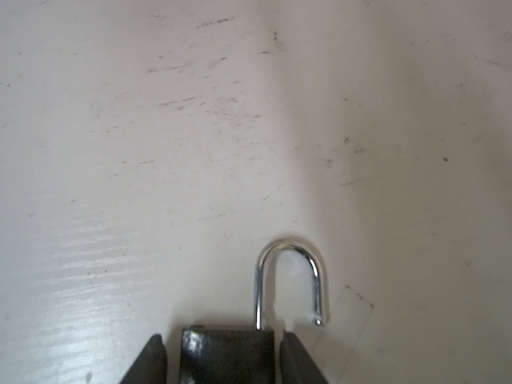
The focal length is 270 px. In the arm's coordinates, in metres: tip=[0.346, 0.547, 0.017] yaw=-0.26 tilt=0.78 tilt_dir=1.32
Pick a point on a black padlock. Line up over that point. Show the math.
Black padlock: at (227, 378)
Going straight down, the gripper lands at: (220, 349)
Error right in the picture ≈ 0.002 m
Error up in the picture ≈ -0.007 m
Picture right, in the arm's axes = (cos(yaw), sin(yaw)) = (cos(-0.26), sin(-0.26)) = (0.966, -0.257)
Picture up, in the arm's axes = (-sin(yaw), cos(yaw)) = (0.257, 0.966)
Move = error right × picture right + error up × picture up = 0.002 × (0.966, -0.257) + (-0.007) × (0.257, 0.966) = (0.000, -0.007) m
New position = tip + move = (0.346, 0.547) + (0.000, -0.007) = (0.346, 0.540) m
Length of the move = √(0.000² + (-0.007)²) = 0.007 m
Lined up to begin with (within 0.02 m)? 0.007 < 0.02, so yes
